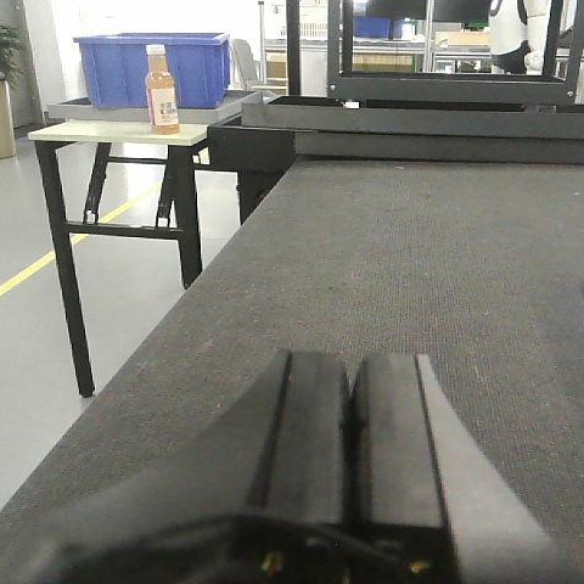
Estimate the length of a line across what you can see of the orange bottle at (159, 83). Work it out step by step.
Actual span: about 18.0 cm
Opposite edges: (154, 45), (167, 133)
Span in the image = sqrt((167 - 154)^2 + (133 - 45)^2) = 89 px
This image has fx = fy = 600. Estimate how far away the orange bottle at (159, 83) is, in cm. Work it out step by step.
Distance from the camera = focal length * actual span / span in the image = 600 * 18.0 / 89 = 121.3 cm
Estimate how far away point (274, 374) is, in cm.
10.4
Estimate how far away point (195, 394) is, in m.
0.358
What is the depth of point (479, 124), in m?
0.927
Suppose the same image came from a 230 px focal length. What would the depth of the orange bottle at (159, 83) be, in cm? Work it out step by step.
Distance from the camera = focal length * actual span / span in the image = 230 * 18.0 / 89 = 46.5 cm
